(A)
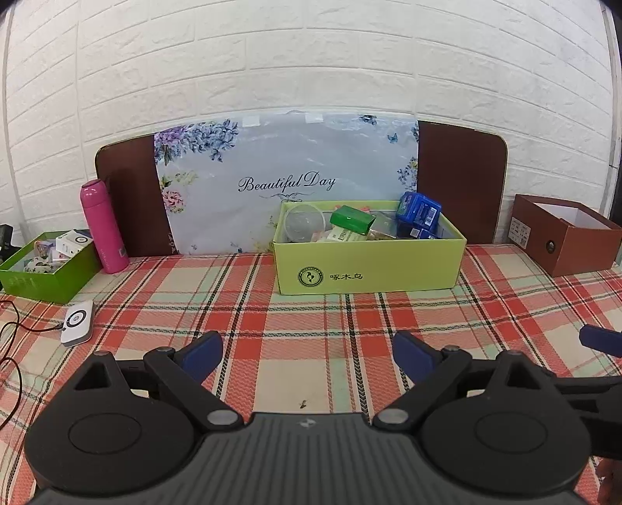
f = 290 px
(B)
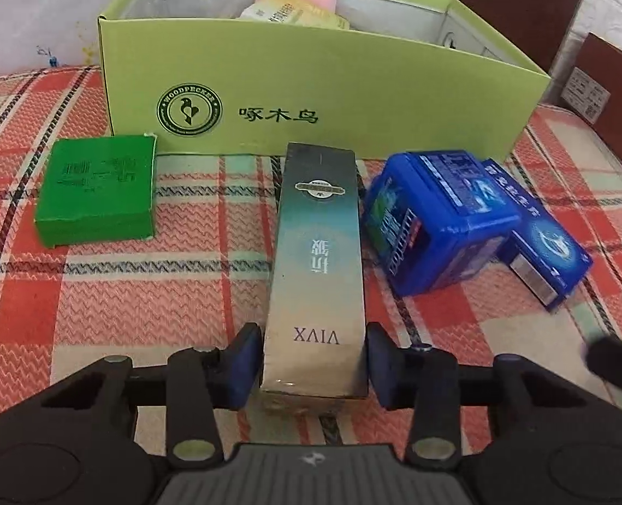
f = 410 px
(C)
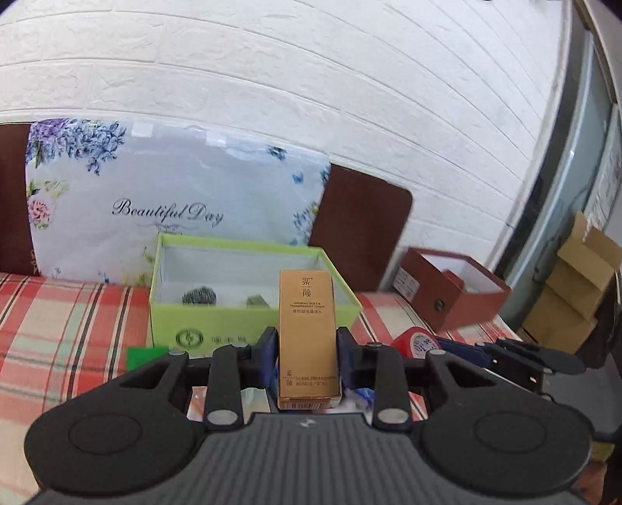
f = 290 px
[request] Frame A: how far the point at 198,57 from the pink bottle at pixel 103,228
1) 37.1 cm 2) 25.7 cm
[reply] 1) 37.1 cm
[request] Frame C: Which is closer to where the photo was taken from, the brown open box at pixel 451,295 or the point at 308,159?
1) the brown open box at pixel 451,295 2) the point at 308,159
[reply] 2) the point at 308,159
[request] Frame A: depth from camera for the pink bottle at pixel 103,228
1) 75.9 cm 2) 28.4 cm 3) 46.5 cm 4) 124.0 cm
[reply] 3) 46.5 cm
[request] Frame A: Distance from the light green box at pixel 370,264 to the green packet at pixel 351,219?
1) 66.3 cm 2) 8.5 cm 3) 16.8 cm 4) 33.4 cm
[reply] 2) 8.5 cm
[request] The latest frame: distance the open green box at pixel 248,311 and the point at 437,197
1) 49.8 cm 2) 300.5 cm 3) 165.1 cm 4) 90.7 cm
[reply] 1) 49.8 cm
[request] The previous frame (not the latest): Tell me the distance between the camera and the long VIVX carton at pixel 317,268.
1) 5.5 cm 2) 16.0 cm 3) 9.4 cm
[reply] 2) 16.0 cm
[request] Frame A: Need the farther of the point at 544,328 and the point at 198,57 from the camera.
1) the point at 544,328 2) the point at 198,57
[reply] 2) the point at 198,57
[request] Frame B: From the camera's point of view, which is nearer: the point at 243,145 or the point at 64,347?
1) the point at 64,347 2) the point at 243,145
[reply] 1) the point at 64,347
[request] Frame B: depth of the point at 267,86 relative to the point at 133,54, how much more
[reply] 3.2 cm.
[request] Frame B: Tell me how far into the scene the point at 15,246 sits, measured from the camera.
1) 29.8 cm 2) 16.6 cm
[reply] 2) 16.6 cm
